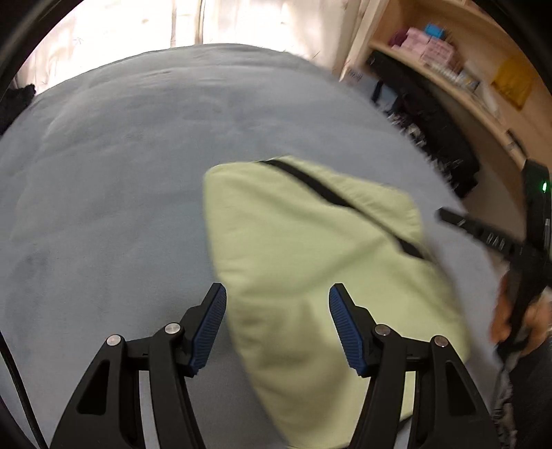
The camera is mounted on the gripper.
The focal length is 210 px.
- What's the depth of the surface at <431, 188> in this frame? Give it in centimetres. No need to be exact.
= 37
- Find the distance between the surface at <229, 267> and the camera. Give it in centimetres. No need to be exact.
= 15
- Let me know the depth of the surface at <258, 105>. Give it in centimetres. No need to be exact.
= 36
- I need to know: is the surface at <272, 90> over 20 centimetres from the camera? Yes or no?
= Yes
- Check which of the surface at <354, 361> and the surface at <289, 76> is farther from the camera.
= surface at <289, 76>
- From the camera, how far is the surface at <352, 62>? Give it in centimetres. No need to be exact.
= 86
